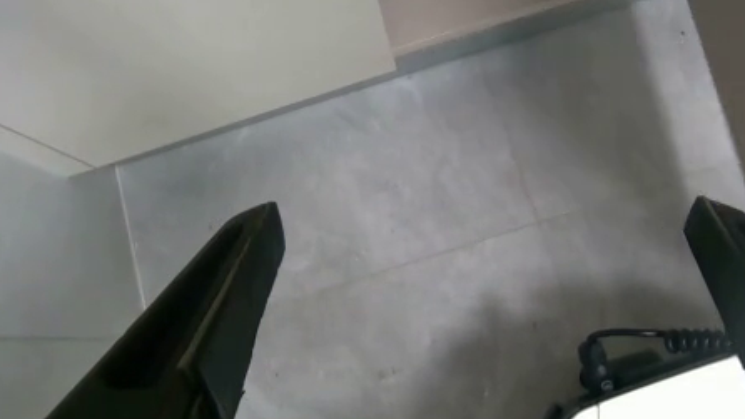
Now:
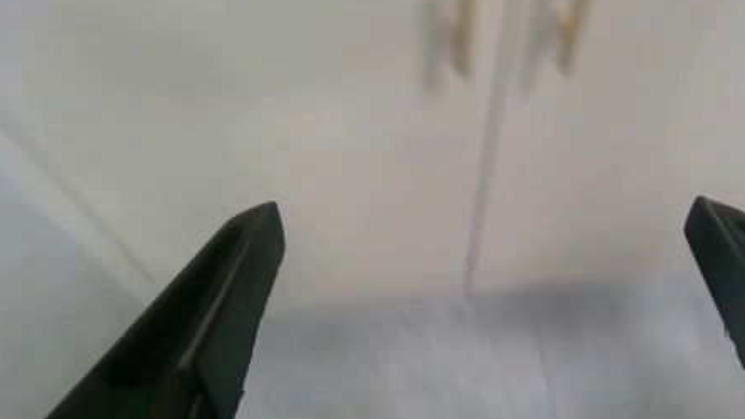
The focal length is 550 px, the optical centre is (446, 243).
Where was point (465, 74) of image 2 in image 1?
out of view
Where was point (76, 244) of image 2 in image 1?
out of view
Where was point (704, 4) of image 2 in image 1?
out of view
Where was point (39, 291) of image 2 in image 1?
out of view
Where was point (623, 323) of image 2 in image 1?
[597, 67]
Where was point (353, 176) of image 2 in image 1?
out of view
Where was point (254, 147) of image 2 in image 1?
out of view
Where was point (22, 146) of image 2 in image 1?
out of view
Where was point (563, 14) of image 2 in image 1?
out of view
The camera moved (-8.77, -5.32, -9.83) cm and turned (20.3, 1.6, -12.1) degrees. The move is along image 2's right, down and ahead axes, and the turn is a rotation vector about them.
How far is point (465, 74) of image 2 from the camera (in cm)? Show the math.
Same point in image 1: out of view, so can't triangulate
Depth: about 45.9 cm
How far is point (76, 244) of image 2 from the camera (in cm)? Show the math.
Same point in image 1: out of view, so can't triangulate
Depth: about 56.2 cm
